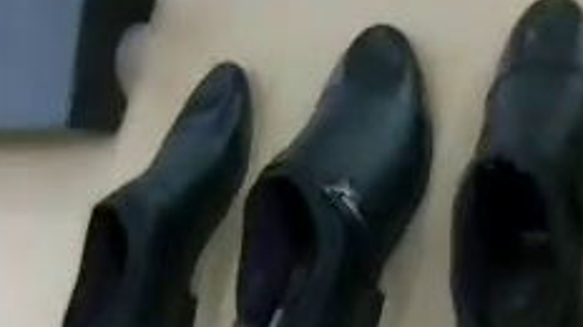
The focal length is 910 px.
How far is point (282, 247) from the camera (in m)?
0.592
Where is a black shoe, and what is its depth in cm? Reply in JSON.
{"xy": [330, 210], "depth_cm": 57.0}
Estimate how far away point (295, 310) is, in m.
0.561
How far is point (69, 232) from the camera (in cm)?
82.2
